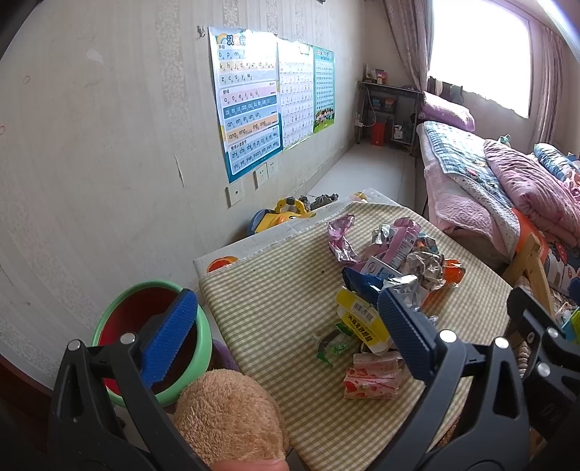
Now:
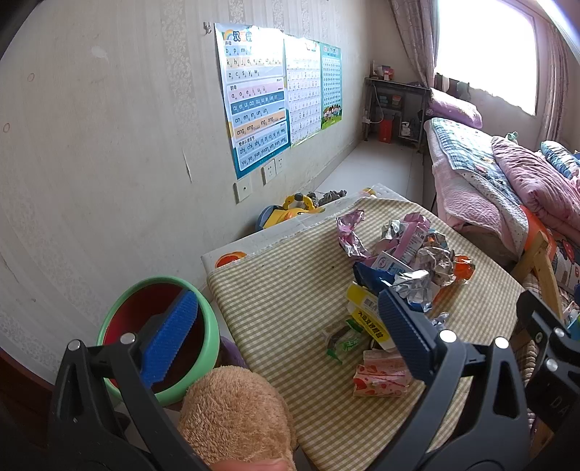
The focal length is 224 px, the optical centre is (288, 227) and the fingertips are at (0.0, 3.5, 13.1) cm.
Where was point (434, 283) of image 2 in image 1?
[423, 287]
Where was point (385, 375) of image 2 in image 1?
[375, 377]
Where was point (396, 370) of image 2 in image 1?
[386, 373]
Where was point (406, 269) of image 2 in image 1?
[395, 274]
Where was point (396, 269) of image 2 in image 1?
[385, 274]
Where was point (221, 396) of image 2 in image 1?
[214, 398]
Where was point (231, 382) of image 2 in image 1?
[223, 385]
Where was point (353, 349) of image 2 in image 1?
[343, 353]
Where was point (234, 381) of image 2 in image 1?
[226, 384]
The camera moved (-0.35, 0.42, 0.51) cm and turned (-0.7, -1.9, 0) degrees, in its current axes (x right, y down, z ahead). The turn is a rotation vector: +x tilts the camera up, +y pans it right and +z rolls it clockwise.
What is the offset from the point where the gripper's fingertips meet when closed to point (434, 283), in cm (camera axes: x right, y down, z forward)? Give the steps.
Same point in image 1: (423, 287)
Lens distortion: too large to triangulate
Estimated depth ≈ 26.1 cm
Right of the camera ≈ 20.8 cm
Down from the camera ≈ 8.0 cm
From the fingertips = (right, down, depth) - fingertips = (20.8, 8.0, 26.1) - (0.0, 3.5, 13.1) = (20.8, 4.5, 13.0) cm
If I closed now, would that point be between the fingertips? no
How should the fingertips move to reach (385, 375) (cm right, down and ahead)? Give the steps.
Same point in image 1: (375, 377)
Lens distortion: too large to triangulate
Estimated depth ≈ 21.9 cm
Right of the camera ≈ 12.4 cm
Down from the camera ≈ 19.0 cm
From the fingertips = (right, down, depth) - fingertips = (12.4, 19.0, 21.9) - (0.0, 3.5, 13.1) = (12.4, 15.5, 8.8) cm
If I closed now, would that point be between the fingertips? no
